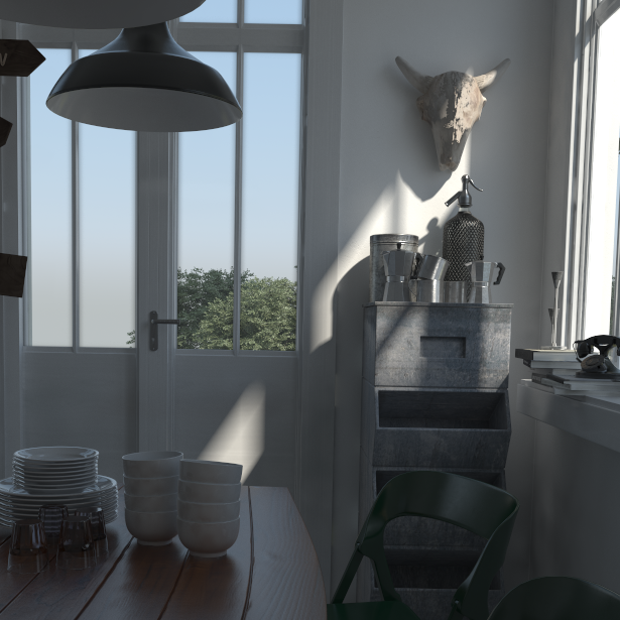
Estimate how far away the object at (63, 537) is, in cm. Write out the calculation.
Edge pixels: (11, 537), (106, 537)
True span ≈ 20.7 cm
Apparent span = 106 - 11 = 95 px
Focal length ≈ 890 px
Distance from the camera = focal length * true span / apparent span = 890 * 20.7 / 95 = 193.9 cm
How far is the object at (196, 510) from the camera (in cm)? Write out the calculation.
Edge pixels: (125, 503), (240, 503)
True span ≈ 26.4 cm
Apparent span = 240 - 125 = 115 px
Distance from the camera = focal length * true span / apparent span = 890 * 26.4 / 115 = 204.3 cm
